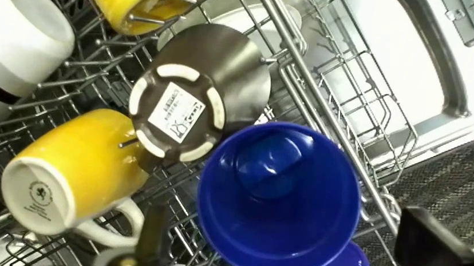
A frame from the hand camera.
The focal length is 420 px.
Would a person carrying the yellow mug over to the blue cup have to move it toward the right or the left side of the photo?
Answer:
right
Which way does the yellow mug have to go in the picture to reach the blue cup? Up or down?
Answer:
down
if the fingers only open to 0.06 m, is the yellow mug narrow enough for them? Write 1 for yes and 0 for no.
Answer:
0
